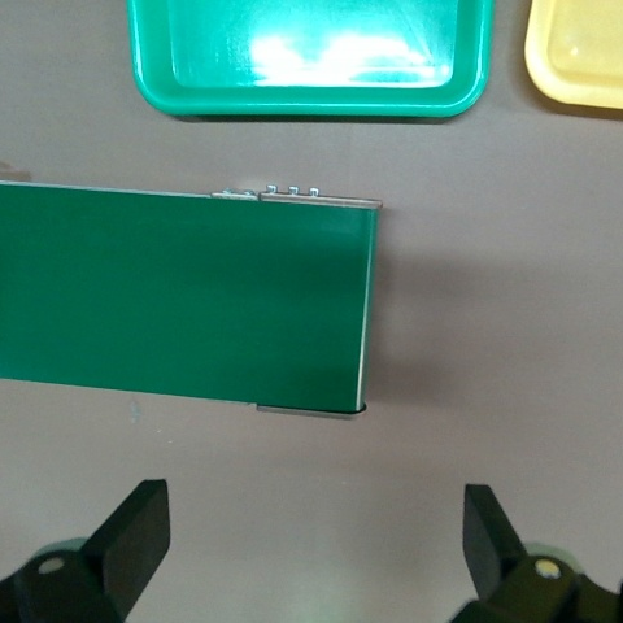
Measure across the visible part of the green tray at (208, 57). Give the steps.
True size ~ 25.2 cm
Edge pixels: (133, 58), (488, 58)
Size in the image = 488 - 133 = 355 px
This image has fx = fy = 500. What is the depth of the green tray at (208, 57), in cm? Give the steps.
Depth = focal length * true size / size in the image = 500 * 25.2 / 355 = 35.5 cm
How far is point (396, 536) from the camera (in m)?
0.489
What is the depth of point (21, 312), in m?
0.370
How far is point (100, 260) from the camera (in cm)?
35.5
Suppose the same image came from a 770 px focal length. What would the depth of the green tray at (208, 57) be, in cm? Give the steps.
Depth = focal length * true size / size in the image = 770 * 25.2 / 355 = 54.7 cm
